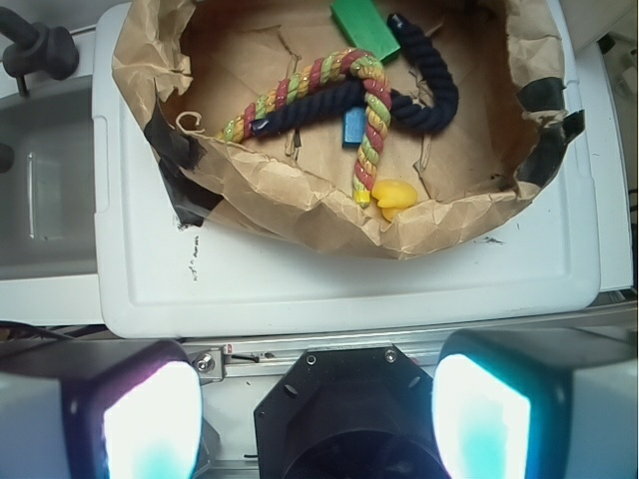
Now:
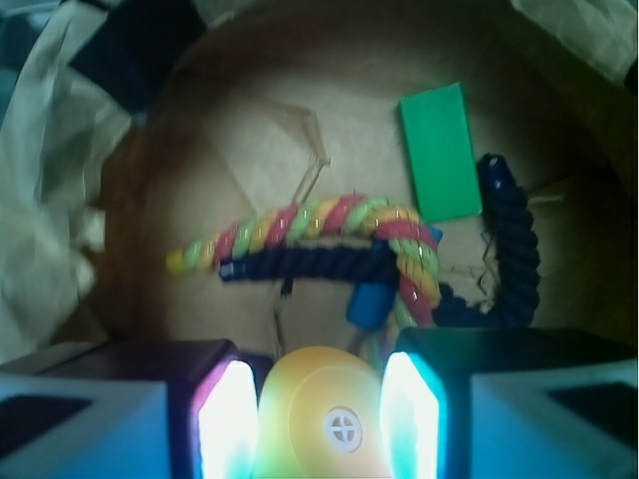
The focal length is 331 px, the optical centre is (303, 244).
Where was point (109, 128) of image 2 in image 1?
[183, 14]
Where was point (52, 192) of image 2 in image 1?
[163, 38]
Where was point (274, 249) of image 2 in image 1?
[281, 106]
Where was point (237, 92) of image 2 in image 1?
[231, 33]
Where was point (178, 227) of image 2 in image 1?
[213, 123]
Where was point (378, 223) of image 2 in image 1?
[340, 61]
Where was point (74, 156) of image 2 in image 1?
[169, 26]
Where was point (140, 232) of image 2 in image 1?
hidden
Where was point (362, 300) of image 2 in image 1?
[348, 124]
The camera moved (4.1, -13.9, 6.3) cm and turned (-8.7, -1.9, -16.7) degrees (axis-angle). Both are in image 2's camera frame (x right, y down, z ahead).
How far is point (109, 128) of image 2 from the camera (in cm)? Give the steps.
In image 1: (183, 14)
Lens distortion: too large to triangulate
Depth by eye ≈ 9.9 cm
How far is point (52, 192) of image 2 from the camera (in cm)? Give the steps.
In image 1: (163, 38)
Lens distortion: too large to triangulate
Depth by eye ≈ 9.2 cm
